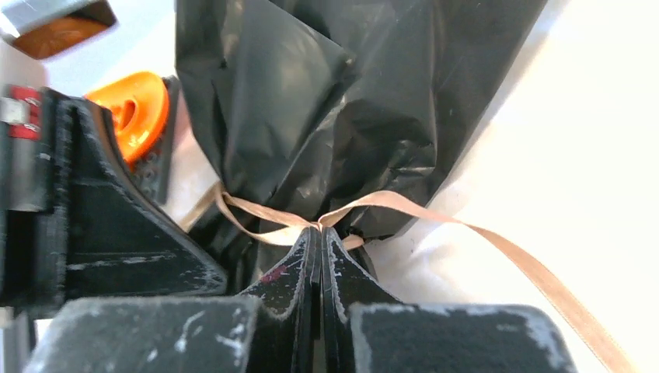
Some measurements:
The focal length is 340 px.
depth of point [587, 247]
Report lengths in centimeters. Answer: The depth of point [587, 247] is 16cm.
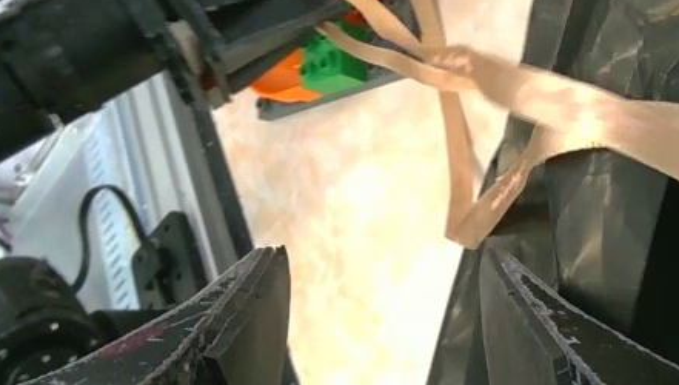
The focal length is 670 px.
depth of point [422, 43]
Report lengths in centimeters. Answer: The depth of point [422, 43] is 34cm.
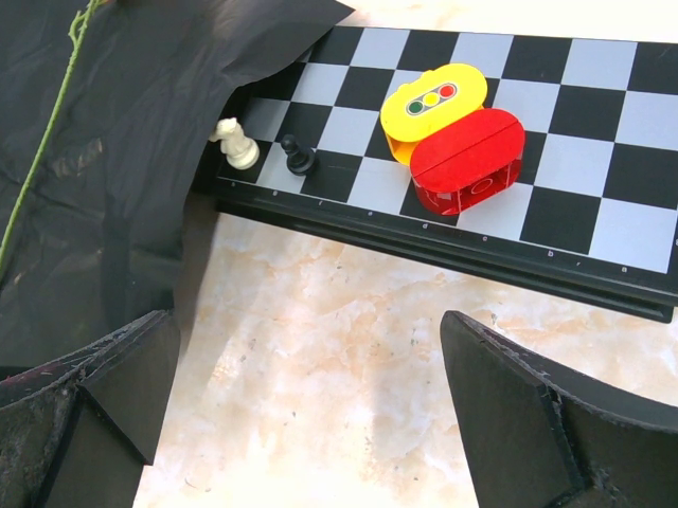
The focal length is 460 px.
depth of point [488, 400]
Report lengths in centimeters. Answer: The depth of point [488, 400] is 11cm.
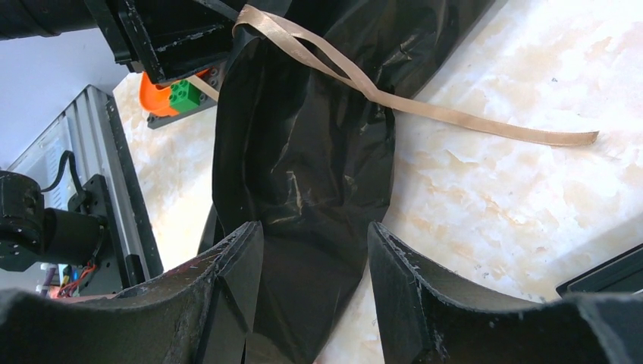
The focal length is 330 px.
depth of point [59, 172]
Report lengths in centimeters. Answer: The depth of point [59, 172] is 42cm.
